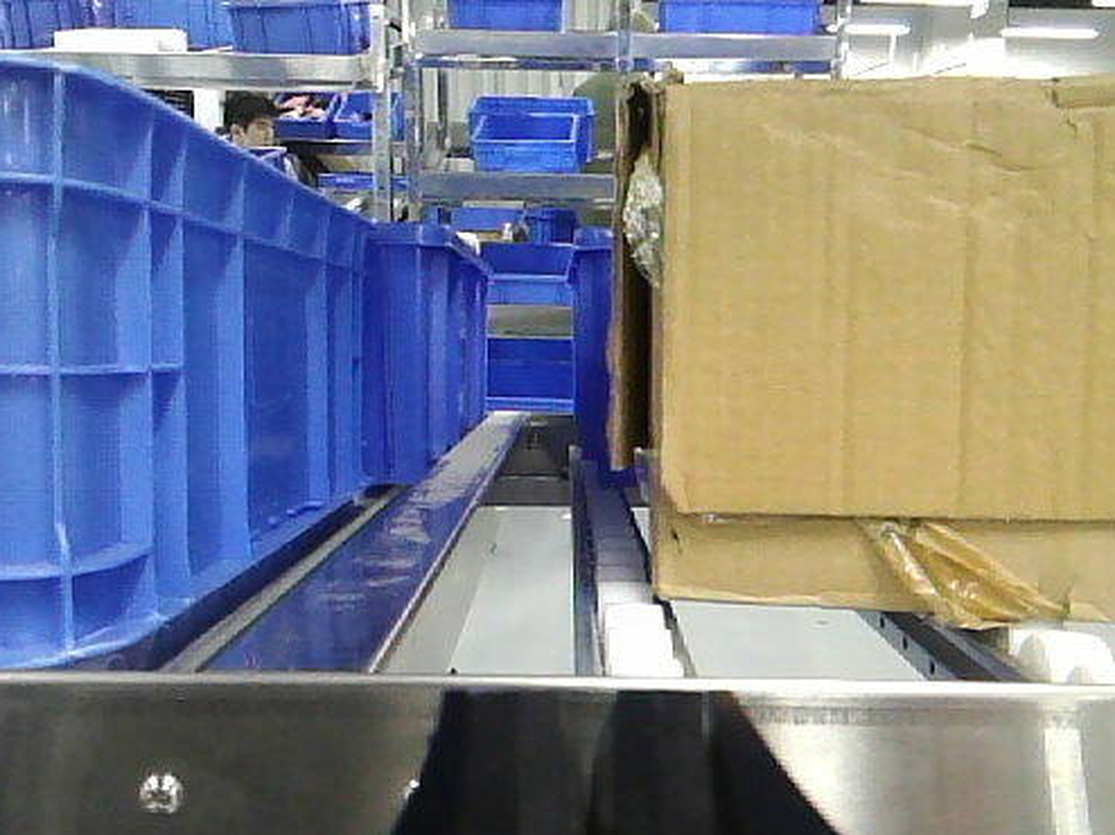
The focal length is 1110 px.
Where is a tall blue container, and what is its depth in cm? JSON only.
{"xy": [91, 348], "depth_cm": 31.2}
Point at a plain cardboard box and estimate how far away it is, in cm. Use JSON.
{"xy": [969, 303], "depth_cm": 39.2}
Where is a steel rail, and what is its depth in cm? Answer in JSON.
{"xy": [138, 820], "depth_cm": 24.3}
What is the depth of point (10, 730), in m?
0.247
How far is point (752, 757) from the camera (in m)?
0.098
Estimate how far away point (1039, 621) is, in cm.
40.6
